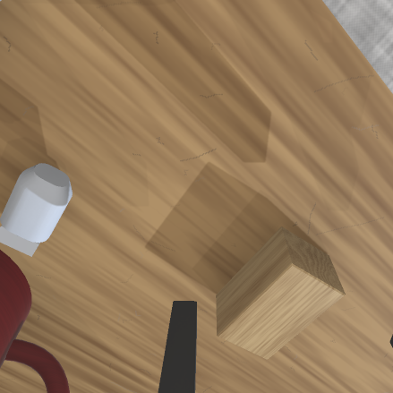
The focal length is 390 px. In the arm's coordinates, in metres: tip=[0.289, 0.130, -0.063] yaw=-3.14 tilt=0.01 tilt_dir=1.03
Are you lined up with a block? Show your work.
Block: pixel (276, 295)
Going straight down, the gripper lands at: (288, 287)
Gap right in the picture ≈ -0.004 m
Gap up in the picture ≈ -0.004 m
Picture right, in the arm's axes = (cos(yaw), sin(yaw)) = (cos(-3.14), sin(-3.14)) = (-1.000, -0.002)
Picture up, in the arm's axes = (-sin(yaw), cos(yaw)) = (0.002, -1.000)
Move = gap right × picture right + gap up × picture up = -0.004 × (-1.000, -0.002) + (-0.004) × (0.002, -1.000) = (0.004, 0.004) m
New position = tip + move = (0.289, 0.130) + (0.004, 0.004) = (0.293, 0.134) m
Length of the move = √(0.004² + 0.004²) = 0.006 m
Lined up (within 0.02 m)? 0.006 < 0.02, so yes
